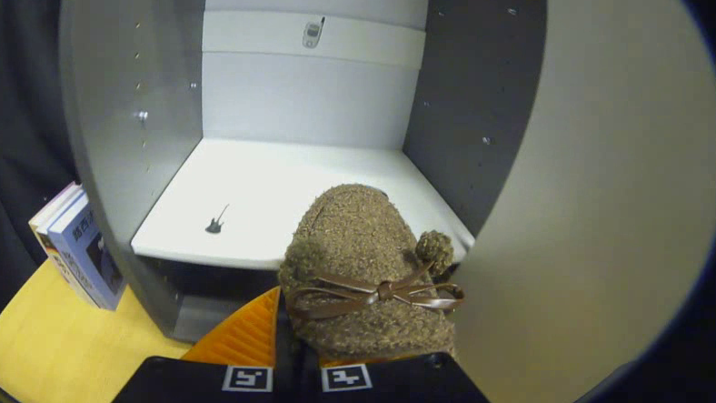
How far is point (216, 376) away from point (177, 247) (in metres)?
0.197

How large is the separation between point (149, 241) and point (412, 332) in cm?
23.4

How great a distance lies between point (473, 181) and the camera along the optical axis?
31.1 centimetres

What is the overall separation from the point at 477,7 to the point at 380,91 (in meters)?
0.231

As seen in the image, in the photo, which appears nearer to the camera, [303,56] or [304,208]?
[304,208]

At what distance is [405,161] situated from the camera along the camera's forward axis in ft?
1.567

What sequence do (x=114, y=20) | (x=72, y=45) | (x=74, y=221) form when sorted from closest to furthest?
(x=72, y=45)
(x=114, y=20)
(x=74, y=221)

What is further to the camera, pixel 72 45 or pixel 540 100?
pixel 540 100

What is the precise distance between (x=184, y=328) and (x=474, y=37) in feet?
1.813

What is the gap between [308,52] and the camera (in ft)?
1.278

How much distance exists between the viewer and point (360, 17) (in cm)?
37.1

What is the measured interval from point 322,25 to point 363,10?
2.85 inches

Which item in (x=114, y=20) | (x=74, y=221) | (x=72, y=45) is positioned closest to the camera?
(x=72, y=45)

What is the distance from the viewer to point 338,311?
0.114 m

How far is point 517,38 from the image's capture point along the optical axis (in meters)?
0.204

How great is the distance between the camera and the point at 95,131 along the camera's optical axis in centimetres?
14.9

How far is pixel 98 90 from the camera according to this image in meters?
0.140

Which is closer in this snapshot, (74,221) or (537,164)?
(537,164)

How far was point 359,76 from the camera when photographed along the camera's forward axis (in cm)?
42.9

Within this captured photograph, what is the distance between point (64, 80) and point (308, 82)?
35.7 cm

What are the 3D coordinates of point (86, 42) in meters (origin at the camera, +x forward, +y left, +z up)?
(0.107, 0.178, 0.118)

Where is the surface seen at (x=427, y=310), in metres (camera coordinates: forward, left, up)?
(0.121, -0.032, -0.055)

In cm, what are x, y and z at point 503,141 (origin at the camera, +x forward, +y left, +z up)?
(25.3, -14.0, 5.8)
